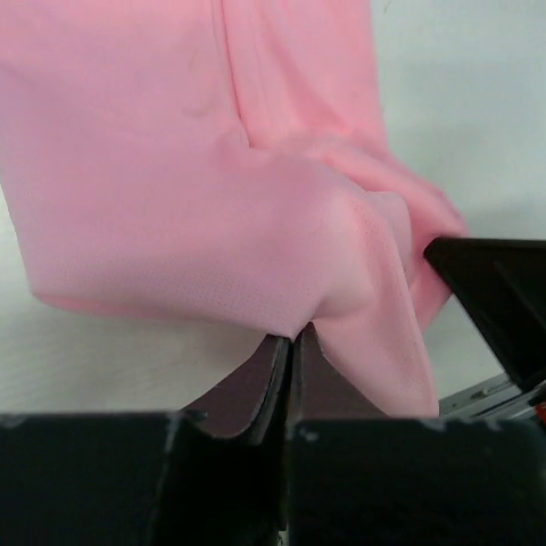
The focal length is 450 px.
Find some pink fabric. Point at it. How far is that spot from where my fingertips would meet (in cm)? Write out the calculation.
Where the fingertips would meet: at (297, 329), depth ≈ 14.9 cm
Pink fabric: at (197, 165), depth ≈ 22.9 cm
Forward = object depth − fingertip depth = 22.9 − 14.9 = 8.0 cm
Right of the fingertips ≈ -5.4 cm
Down from the fingertips ≈ -7.5 cm
Total distance = √(forward² + right² + down²) = √(8.0² + (-5.4)² + (-7.5)²) = 12.2 cm
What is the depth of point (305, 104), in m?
0.277
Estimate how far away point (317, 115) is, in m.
0.280
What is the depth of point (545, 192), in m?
0.405
